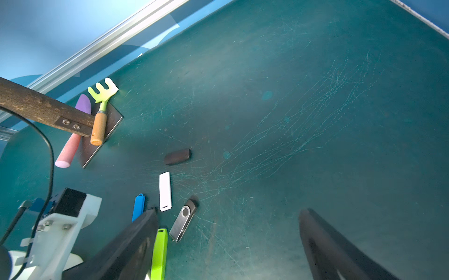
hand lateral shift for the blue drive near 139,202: Left 15.3 cm
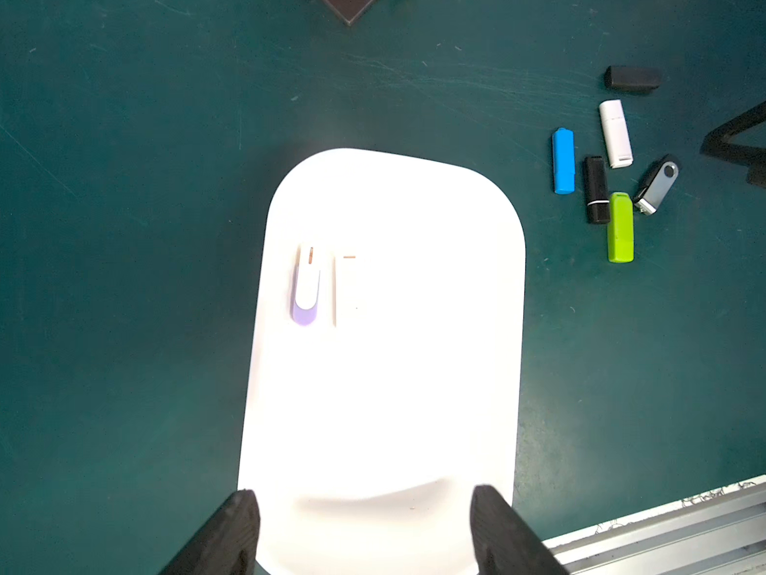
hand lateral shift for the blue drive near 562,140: Right 17.0 cm
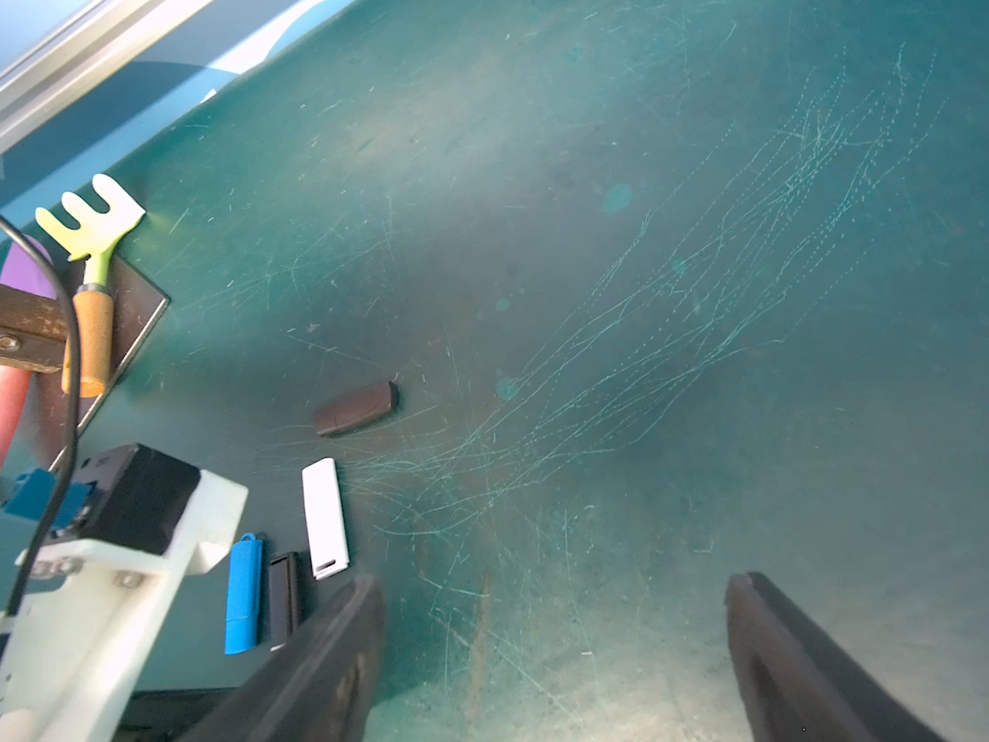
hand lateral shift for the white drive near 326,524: Left 12.3 cm
